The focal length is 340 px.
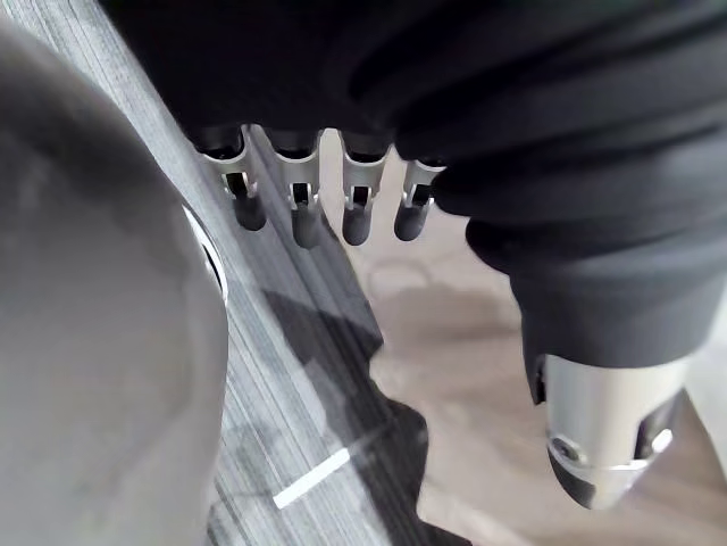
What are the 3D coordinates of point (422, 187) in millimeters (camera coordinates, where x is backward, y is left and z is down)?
(-143, -20, -40)

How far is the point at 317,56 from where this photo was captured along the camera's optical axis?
64 millimetres

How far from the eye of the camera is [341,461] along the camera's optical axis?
585 millimetres

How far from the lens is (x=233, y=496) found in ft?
1.712

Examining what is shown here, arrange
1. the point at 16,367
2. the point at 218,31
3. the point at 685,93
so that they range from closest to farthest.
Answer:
the point at 685,93 < the point at 218,31 < the point at 16,367

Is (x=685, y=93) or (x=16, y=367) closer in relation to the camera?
(x=685, y=93)

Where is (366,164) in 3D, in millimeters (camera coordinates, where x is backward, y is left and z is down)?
(-140, 3, -49)

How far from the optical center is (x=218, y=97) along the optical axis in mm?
83

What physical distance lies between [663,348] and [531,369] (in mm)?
29

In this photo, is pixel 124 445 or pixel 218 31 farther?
pixel 124 445

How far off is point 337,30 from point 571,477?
0.115m

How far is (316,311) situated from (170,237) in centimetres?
46.4

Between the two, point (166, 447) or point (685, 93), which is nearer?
point (685, 93)

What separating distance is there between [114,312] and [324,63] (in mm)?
119

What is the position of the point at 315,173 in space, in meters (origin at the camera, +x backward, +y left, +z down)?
(-0.150, 0.025, -0.048)

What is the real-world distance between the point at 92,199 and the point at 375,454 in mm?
592

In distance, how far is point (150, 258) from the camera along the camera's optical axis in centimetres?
14.6

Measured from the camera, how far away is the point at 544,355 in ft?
0.261

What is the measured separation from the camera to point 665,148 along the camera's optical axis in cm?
4.6

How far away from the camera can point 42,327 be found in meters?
0.105

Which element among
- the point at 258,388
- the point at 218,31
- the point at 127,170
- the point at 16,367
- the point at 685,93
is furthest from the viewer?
the point at 258,388

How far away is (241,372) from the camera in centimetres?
55.9

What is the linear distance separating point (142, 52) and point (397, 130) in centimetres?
5.9
